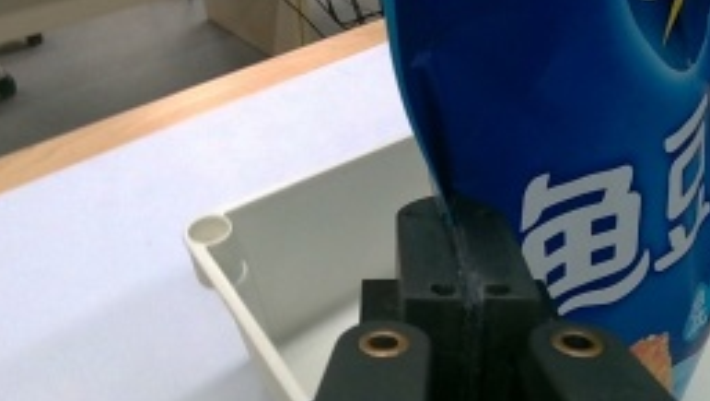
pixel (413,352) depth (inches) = 2.7
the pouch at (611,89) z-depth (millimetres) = 124
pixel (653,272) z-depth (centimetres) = 15.3
